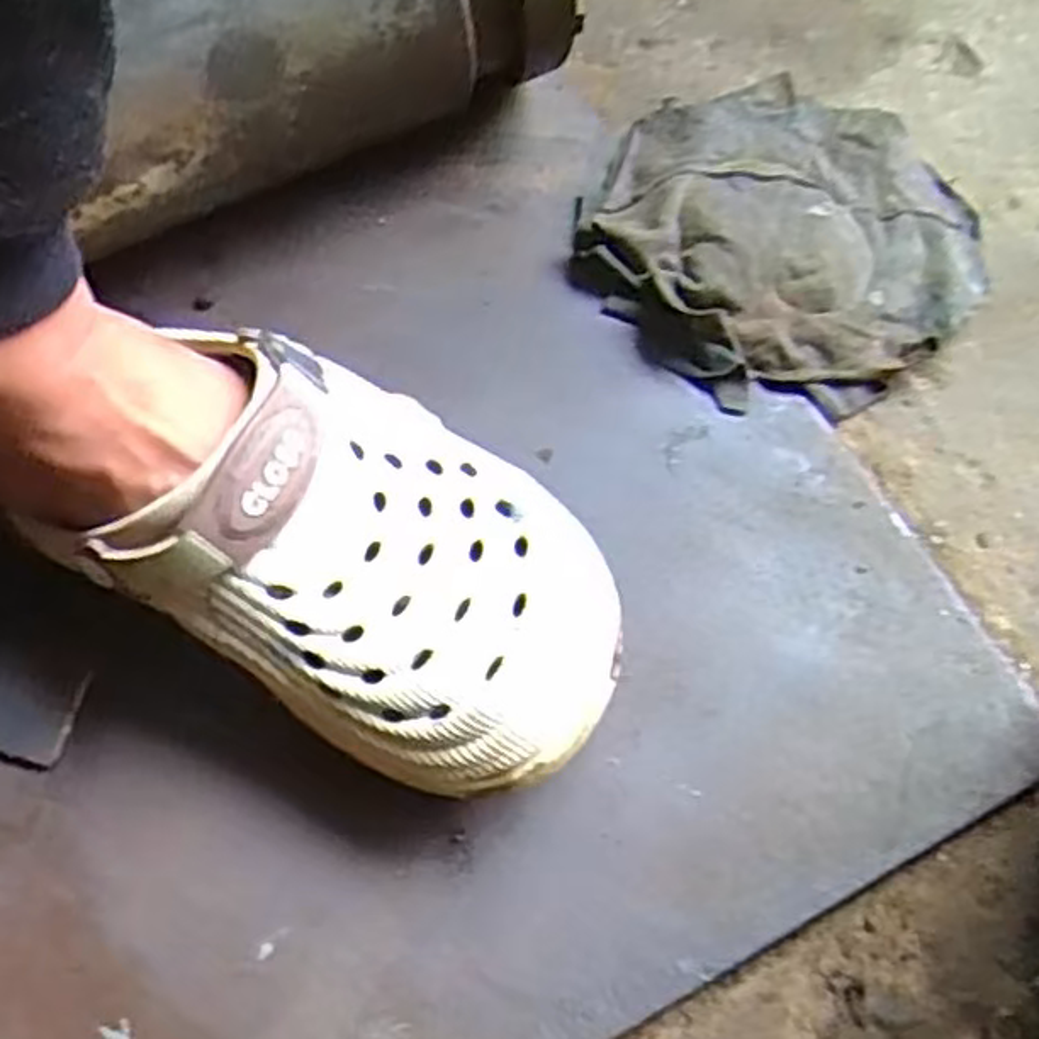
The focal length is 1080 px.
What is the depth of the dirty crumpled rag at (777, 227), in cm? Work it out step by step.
Edges: (652, 109), (905, 370)
Actual size ≈ 15.1 cm
Size in pixels = sqrt((905 - 652)^2 + (370 - 109)^2) = 363 px
Distance from the camera = focal length * actual size / size in pixels = 1080 * 15.1 / 363 = 44.9 cm
